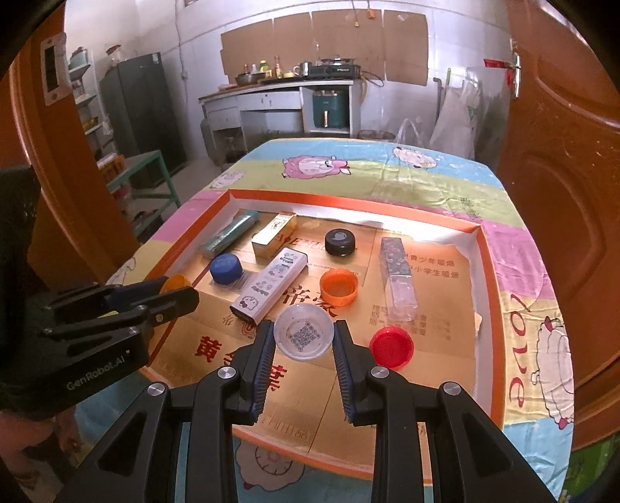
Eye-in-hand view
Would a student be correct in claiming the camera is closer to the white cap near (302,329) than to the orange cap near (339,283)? Yes
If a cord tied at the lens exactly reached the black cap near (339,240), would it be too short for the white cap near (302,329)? No
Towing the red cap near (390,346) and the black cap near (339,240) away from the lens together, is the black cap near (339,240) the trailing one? No
